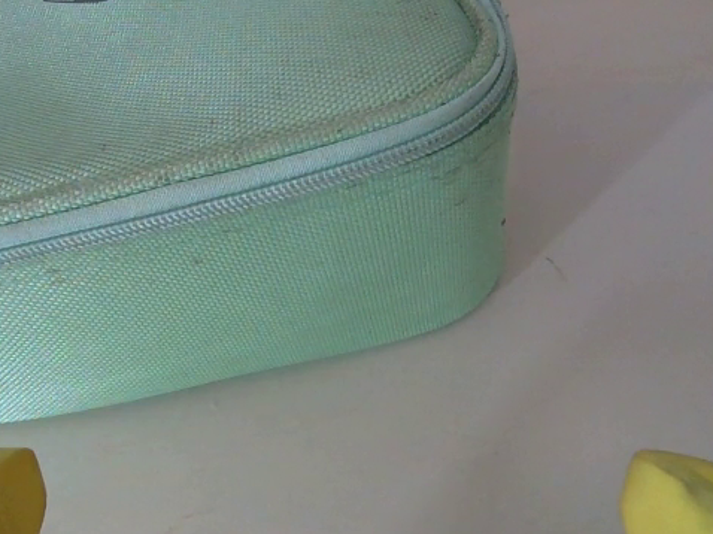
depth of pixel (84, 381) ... 17.5 centimetres
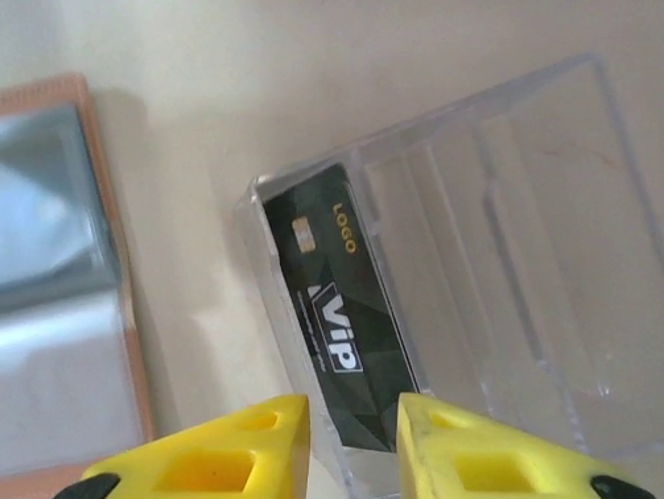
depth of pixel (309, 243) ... 16.0 centimetres
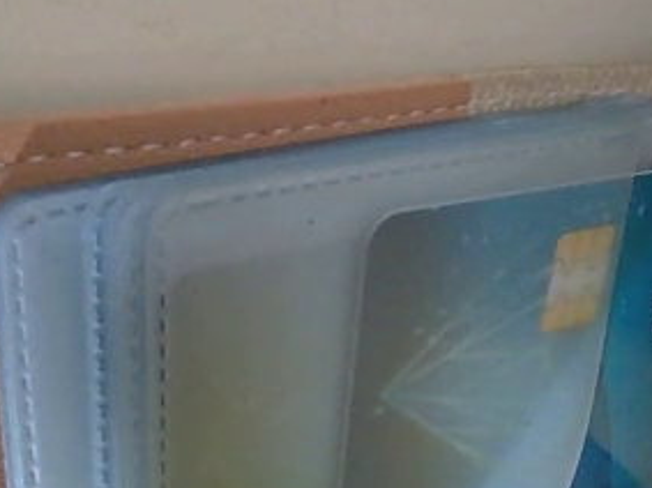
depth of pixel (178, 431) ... 7.3 centimetres
